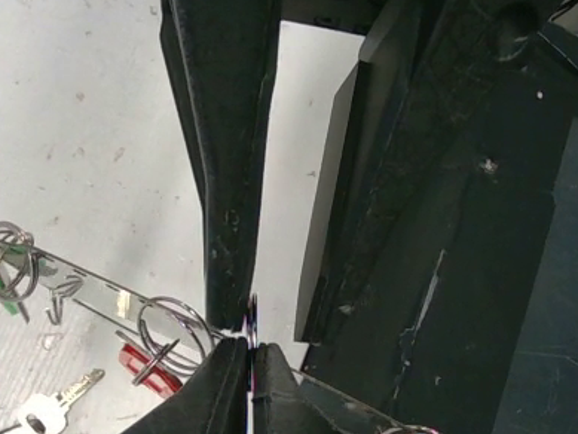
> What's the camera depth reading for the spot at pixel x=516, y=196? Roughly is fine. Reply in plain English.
0.46 m or so.
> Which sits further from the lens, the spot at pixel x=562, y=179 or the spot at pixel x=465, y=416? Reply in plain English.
the spot at pixel x=562, y=179
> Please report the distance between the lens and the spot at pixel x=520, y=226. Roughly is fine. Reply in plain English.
Approximately 0.46 m.
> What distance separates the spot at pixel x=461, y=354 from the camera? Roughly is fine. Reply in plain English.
0.42 m, roughly.
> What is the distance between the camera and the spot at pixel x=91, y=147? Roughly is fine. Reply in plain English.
It's roughly 0.41 m from the lens.
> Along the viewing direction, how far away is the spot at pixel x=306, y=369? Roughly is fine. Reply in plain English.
Close to 0.40 m.
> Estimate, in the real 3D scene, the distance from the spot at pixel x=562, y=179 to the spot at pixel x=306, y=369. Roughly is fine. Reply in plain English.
About 0.24 m apart.
